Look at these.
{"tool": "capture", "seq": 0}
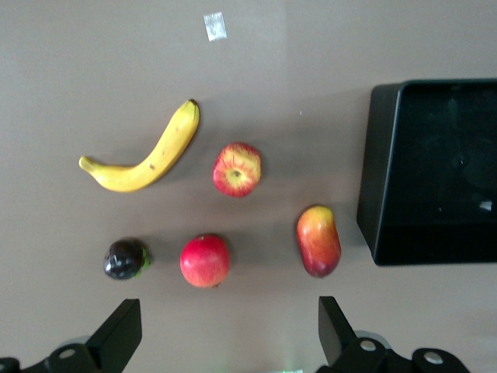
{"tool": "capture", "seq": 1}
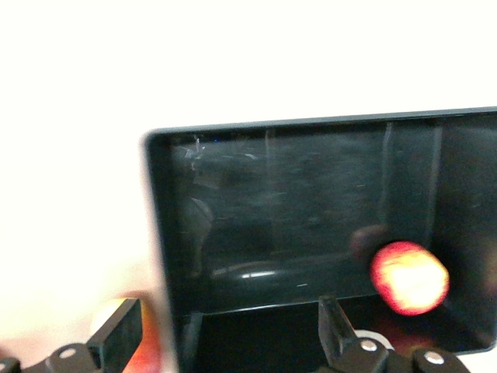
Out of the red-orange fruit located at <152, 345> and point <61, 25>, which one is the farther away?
The red-orange fruit located at <152, 345>.
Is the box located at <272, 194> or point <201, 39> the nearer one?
Point <201, 39>.
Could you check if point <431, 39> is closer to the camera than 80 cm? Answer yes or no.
Yes.
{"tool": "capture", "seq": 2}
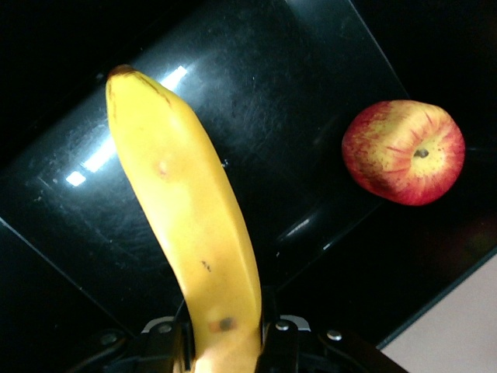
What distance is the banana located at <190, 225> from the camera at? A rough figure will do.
Approx. 11 cm.
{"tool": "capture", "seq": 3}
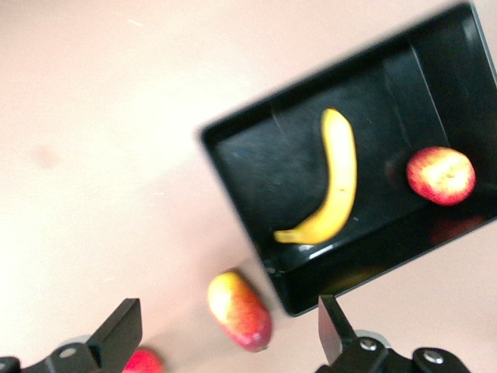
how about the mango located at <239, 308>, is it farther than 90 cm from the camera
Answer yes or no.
No.
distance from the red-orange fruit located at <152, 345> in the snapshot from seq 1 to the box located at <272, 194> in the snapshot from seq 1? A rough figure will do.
Approx. 22 cm.
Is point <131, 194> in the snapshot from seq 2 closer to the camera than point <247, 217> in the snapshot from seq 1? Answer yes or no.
Yes.
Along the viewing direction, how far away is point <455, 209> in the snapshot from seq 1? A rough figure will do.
Approx. 33 cm.
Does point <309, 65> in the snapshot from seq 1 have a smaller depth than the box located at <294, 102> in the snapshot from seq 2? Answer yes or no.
No.
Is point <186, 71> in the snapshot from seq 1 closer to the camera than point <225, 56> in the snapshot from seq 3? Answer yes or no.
Yes.
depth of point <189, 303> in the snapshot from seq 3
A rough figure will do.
Approx. 45 cm.
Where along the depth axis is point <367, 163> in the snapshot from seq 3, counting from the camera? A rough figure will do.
Approx. 43 cm.
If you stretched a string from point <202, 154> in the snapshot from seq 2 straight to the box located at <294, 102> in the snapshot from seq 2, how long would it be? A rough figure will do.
Approx. 14 cm.
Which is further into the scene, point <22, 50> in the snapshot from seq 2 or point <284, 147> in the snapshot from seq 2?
Point <284, 147> in the snapshot from seq 2.
